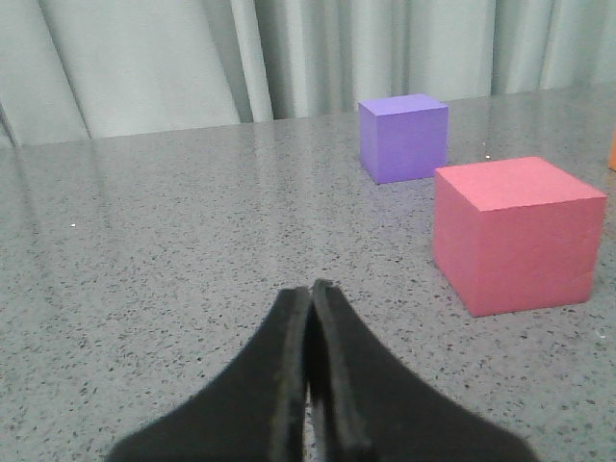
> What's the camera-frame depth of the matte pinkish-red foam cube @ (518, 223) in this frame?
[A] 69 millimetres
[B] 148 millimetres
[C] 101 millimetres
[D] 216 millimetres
[D] 216 millimetres
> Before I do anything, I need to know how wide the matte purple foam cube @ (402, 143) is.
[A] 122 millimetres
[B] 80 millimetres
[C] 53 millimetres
[B] 80 millimetres
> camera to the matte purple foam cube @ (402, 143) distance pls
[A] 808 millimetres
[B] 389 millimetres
[B] 389 millimetres
